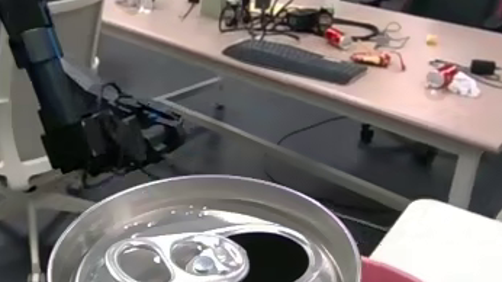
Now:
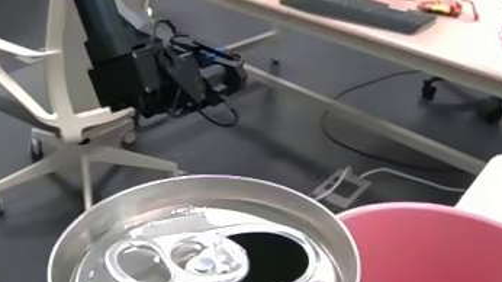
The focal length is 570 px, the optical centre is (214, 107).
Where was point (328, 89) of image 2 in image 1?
[271, 134]
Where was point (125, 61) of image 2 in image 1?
[75, 129]
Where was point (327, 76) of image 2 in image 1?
[270, 120]
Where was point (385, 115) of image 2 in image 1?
[325, 158]
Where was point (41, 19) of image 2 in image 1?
out of view
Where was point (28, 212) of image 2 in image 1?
out of view
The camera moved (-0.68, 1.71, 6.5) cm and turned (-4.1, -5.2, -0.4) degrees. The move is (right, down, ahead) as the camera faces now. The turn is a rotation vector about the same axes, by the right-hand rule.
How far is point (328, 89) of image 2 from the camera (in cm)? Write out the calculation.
In image 1: (271, 134)
Lens distortion: small
With the camera's turn undone = (271, 134) rotated by (4.1, 5.2, 0.4) degrees = (324, 94)
Parallax in y = 94 - 89 = 5 px, too small to triangulate
Depth by eye ~ 299.9 cm
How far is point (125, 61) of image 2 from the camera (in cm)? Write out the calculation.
In image 1: (75, 129)
Lens distortion: small
With the camera's turn undone = (75, 129) rotated by (4.1, 5.2, 0.4) degrees = (129, 87)
Parallax in y = 87 - 61 = 26 px
Pixels from centre = 87 - 107 = -20 px
Depth = (focal length * move down - pixels from centre * move ahead) / parallax = (570 * 1.71 - (-20) * 6.5) / 26 = (974.7 - (-130)) / 26 = 1104.7 / 26 = 42.5 cm
